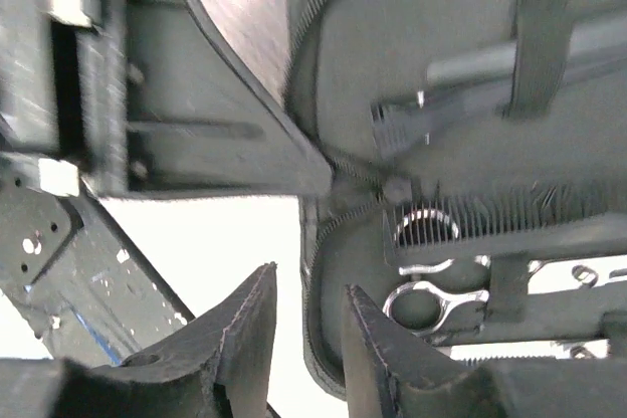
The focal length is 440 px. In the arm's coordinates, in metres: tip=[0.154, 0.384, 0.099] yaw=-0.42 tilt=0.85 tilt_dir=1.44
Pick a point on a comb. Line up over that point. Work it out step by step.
Comb: pixel (504, 211)
Going straight down, the gripper lands at: (345, 268)
Offset right in the image ≈ 0.071 m
Offset up in the image ≈ 0.028 m
Image right, in the arm's axes = (cos(yaw), sin(yaw)) = (cos(-0.42), sin(-0.42)) = (0.913, -0.408)
Image up, in the arm's axes = (-sin(yaw), cos(yaw)) = (0.408, 0.913)
Move = offset right * image right + offset up * image up = 0.071 * (0.913, -0.408) + 0.028 * (0.408, 0.913) = (0.076, -0.003) m
Goal = tip + move = (0.154, 0.384) + (0.076, -0.003) = (0.230, 0.381) m
Distance to move = sqrt(0.076^2 + (-0.003)^2) = 0.076 m
Lined up before the move (within 0.02 m)? 0.076 >= 0.02, so no
